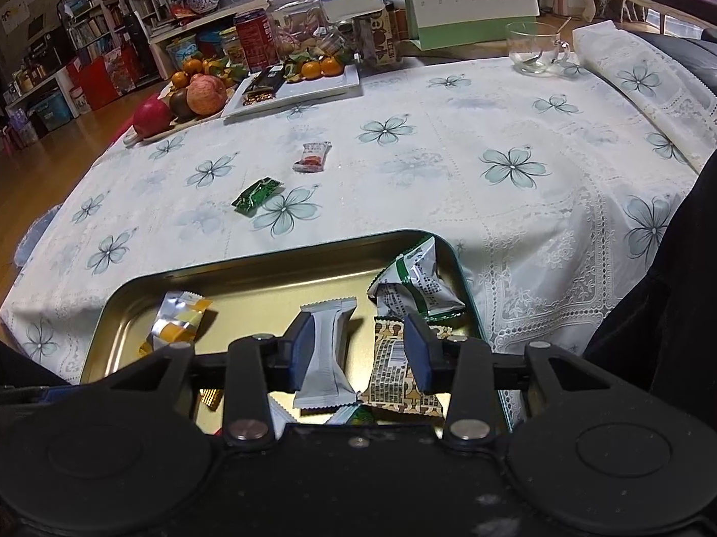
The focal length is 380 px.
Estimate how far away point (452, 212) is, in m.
0.359
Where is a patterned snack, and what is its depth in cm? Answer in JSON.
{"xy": [265, 187], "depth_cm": 43.3}
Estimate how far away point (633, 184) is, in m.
0.321
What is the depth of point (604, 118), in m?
0.447
